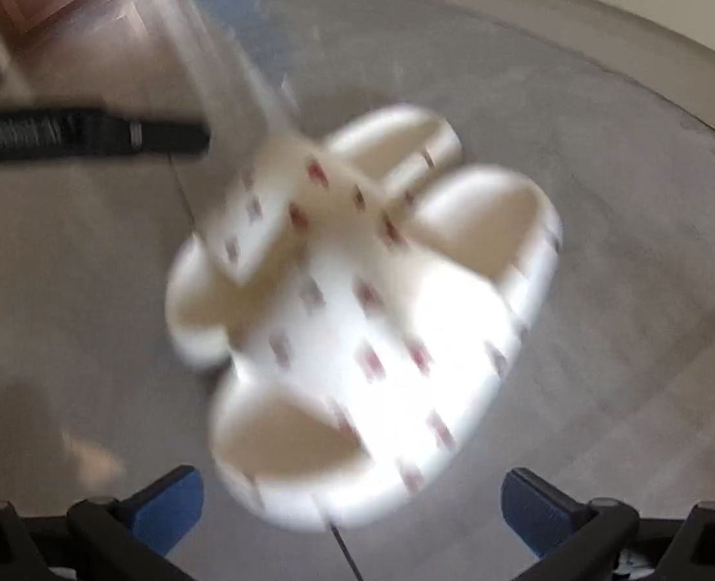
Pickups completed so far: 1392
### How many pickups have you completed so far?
1392 pickups

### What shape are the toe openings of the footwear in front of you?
The toe openings are rounded, roughly oval.

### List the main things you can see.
White patterned slippers, tiled floor, black stick-like object, gripper fingers

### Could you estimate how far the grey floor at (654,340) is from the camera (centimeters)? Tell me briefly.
The distance between the lens and the grey floor at (654,340) is 22.1 cm.

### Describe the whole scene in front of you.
A pair of pale slippers with small reddish and dark marks lies on a grey tiled floor, lit by a bright patch of light. A black stick-like object reaches in from the left, and two gripper fingers with blue pads show at the bottom. The picture is rather blurry.

